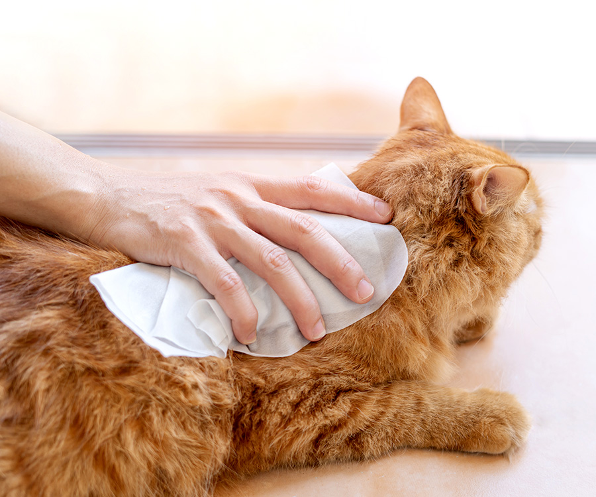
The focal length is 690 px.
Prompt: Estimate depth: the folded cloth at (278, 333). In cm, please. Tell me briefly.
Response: The camera is separated from the folded cloth at (278, 333) by 41.1 centimeters.

